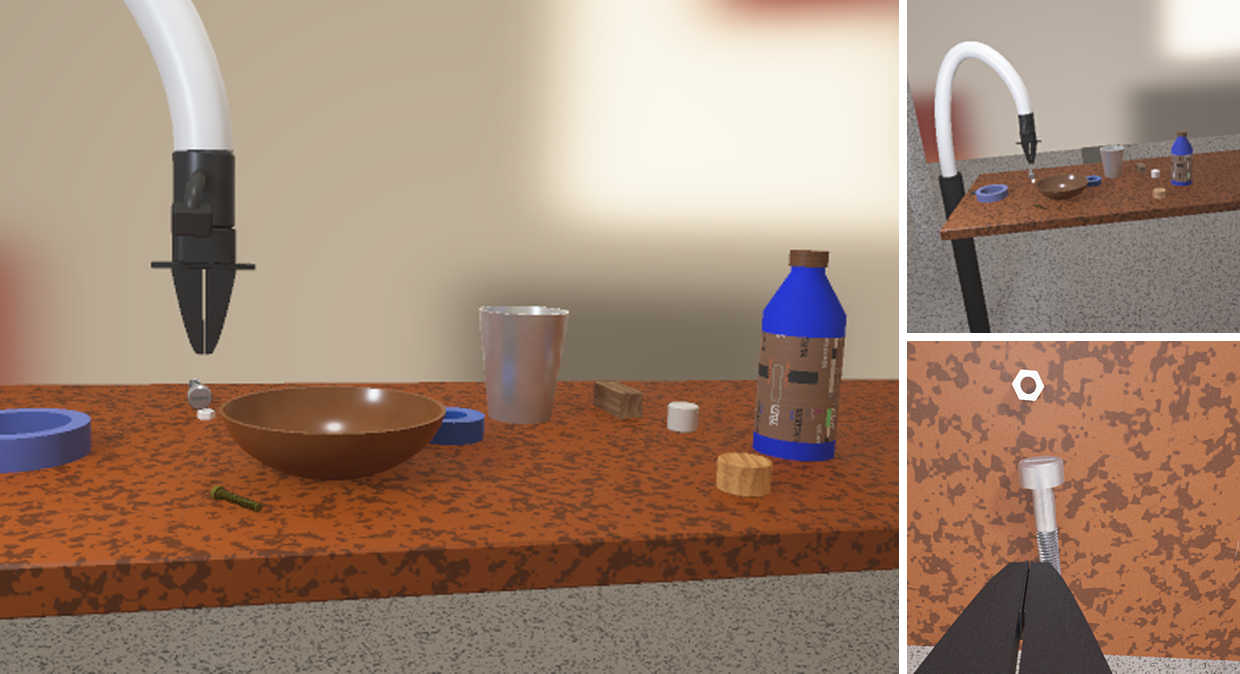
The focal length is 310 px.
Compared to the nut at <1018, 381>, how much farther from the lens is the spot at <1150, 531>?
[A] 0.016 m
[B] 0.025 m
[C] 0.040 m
[C]
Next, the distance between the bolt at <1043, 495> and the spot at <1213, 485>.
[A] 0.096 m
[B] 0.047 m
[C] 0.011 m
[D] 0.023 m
[A]
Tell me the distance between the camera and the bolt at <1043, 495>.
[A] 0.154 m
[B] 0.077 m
[A]
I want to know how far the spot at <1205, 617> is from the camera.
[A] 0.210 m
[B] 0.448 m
[A]
